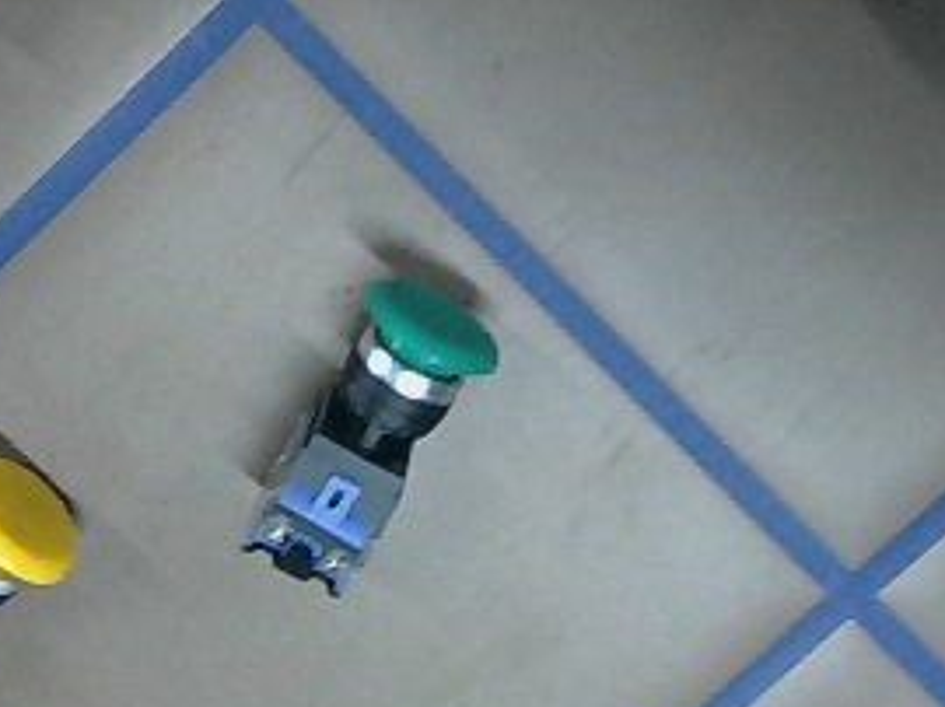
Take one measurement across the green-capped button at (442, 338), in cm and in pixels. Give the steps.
Actual size ≈ 3.6 cm
Edge pixels: (368, 301), (496, 365)
Size in pixels = √((496 − 368)² + (365 − 301)²) = 143 px
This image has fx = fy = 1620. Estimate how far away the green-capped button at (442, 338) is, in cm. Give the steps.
Distance = focal length × actual size / size in pixels = 1620 × 3.6 / 143 = 40.8 cm
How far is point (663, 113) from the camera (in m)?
0.43
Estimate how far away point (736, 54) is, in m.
0.43
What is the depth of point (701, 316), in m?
0.45
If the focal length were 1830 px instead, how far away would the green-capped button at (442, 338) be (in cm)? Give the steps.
Distance = focal length × actual size / size in pixels = 1830 × 3.6 / 143 = 46.1 cm
